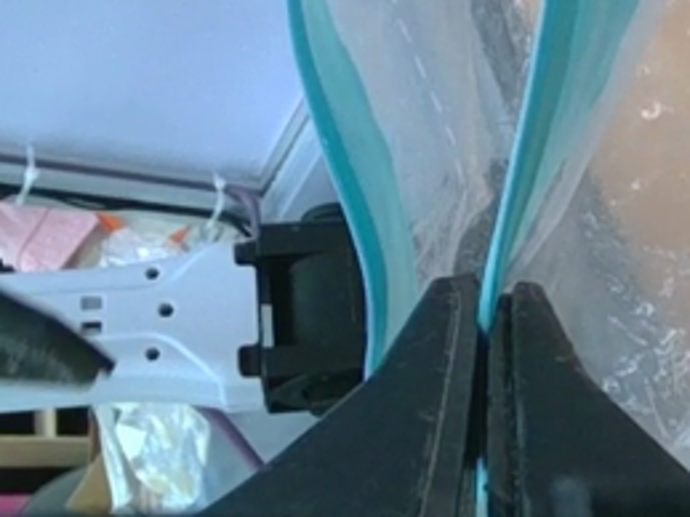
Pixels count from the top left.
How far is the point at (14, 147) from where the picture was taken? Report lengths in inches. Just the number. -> 32.8
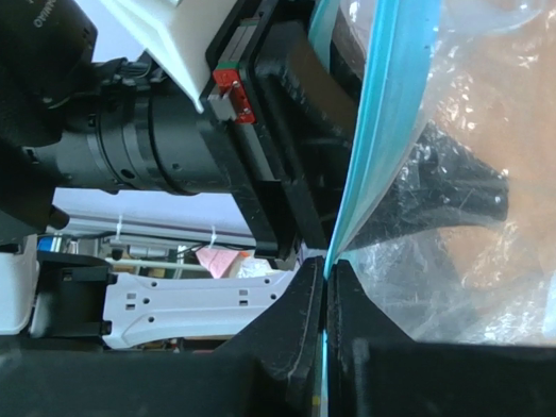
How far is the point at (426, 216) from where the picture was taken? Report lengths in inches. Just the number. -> 7.3
